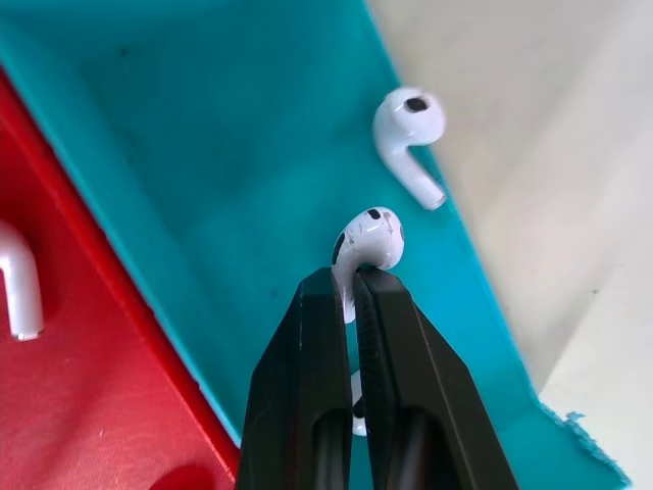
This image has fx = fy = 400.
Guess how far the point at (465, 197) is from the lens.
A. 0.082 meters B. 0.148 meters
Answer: B
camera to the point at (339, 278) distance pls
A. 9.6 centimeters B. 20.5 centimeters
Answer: A
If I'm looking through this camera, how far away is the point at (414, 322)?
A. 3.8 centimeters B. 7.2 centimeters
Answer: B
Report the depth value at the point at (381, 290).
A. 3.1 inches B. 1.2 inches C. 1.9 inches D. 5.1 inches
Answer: A
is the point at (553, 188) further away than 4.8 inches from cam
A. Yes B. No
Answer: A
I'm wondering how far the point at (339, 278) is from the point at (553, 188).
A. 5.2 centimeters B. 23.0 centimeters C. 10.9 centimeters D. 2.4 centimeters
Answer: C
